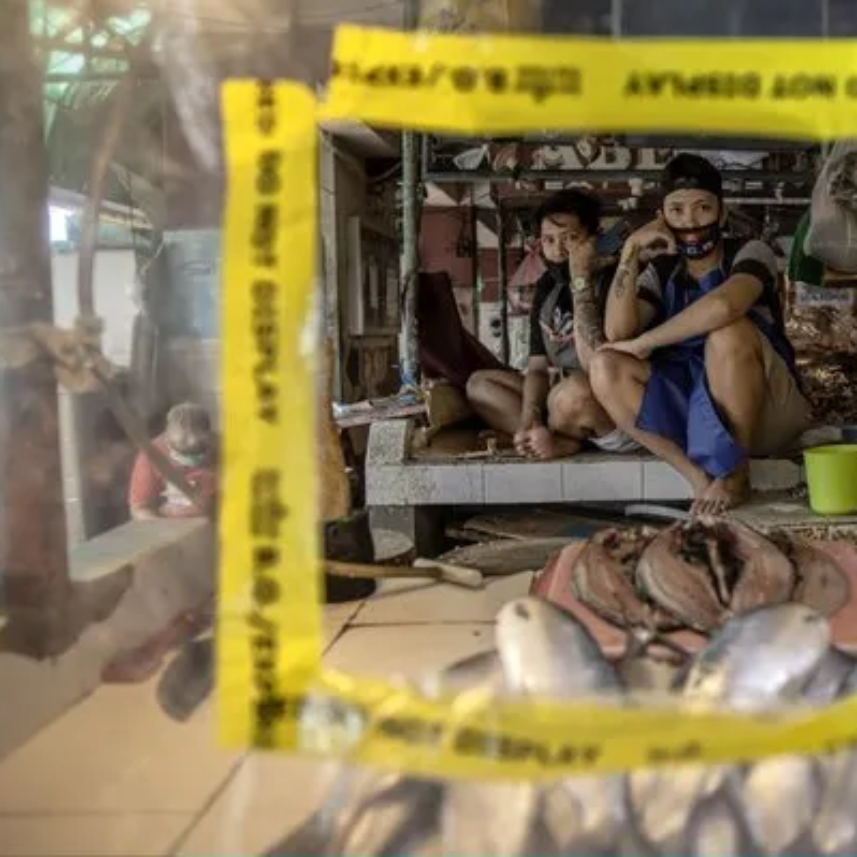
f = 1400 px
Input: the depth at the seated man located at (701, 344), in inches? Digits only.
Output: 146.1
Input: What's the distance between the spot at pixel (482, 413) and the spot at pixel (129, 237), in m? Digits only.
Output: 2.674
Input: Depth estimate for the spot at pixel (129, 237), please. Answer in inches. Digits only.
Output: 65.2
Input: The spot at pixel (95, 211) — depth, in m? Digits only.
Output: 1.658
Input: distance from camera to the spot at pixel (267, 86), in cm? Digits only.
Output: 146.8
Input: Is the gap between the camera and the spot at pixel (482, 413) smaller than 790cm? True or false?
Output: True.
